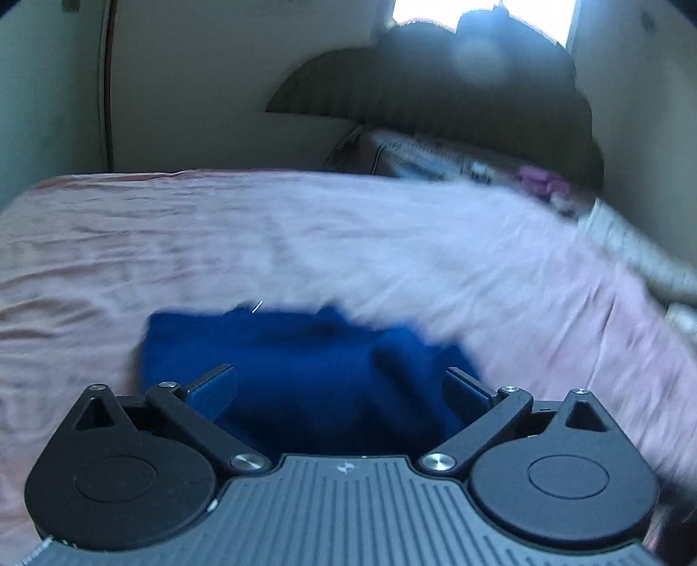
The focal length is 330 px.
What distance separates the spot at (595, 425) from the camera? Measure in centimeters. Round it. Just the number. 7
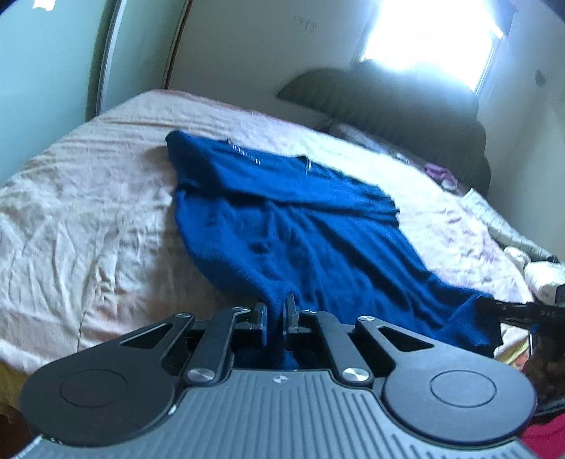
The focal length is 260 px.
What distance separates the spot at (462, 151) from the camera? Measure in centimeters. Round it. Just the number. 171
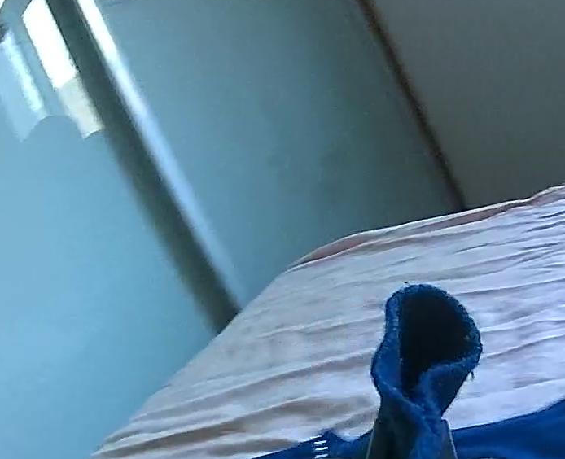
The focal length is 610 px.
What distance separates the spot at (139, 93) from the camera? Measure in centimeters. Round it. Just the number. 102
